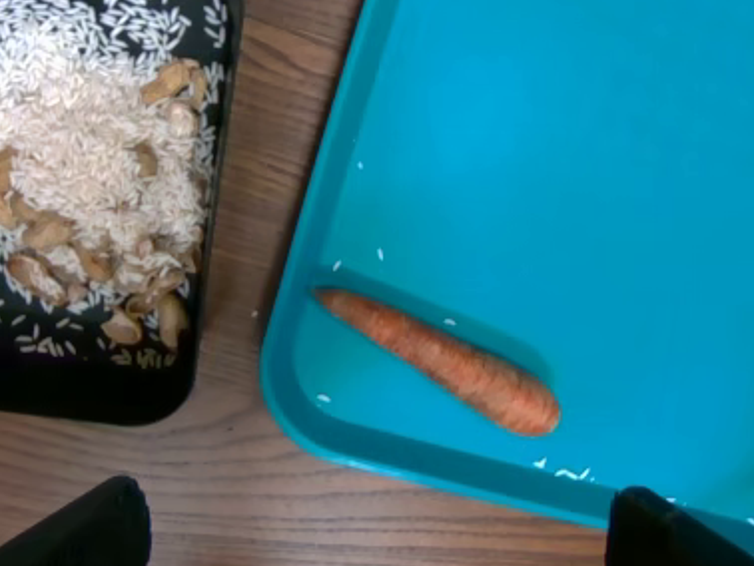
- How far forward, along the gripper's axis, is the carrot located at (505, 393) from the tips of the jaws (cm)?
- About 16.6 centimeters along the axis.
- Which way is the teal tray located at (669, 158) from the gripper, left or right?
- Pretty sure it's right.
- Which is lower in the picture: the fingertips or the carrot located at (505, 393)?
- In the picture, the fingertips appear lower than the carrot located at (505, 393).
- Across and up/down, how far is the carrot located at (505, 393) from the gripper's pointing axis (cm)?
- It's 5.6 centimeters right and 9.8 centimeters down in the gripper's frame.
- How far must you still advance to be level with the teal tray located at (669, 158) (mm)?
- 220 millimeters more.
